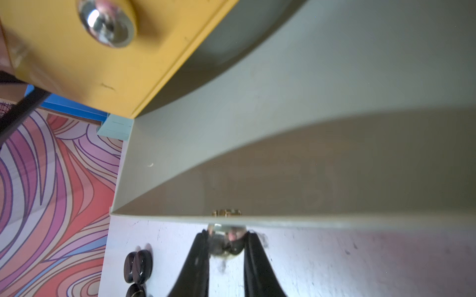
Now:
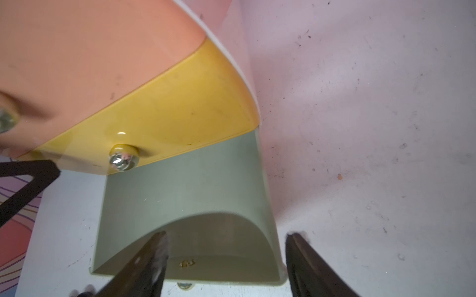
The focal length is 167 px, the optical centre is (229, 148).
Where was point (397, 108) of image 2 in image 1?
out of view
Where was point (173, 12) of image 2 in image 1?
out of view
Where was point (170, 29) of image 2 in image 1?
out of view
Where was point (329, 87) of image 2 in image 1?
out of view
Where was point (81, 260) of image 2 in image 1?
[143, 220]
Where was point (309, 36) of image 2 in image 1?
out of view
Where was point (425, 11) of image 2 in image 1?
out of view
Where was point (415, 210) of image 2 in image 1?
out of view
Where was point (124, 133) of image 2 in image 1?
out of view
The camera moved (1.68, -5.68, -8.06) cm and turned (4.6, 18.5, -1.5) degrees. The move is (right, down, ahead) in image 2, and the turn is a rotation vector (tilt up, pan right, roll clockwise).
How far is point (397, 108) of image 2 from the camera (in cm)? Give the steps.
Match in image 1: out of view, so can't triangulate
Depth by eye ~ 18.0 cm
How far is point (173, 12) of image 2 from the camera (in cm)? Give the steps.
Match in image 1: out of view, so can't triangulate
Depth by eye ~ 6.3 cm
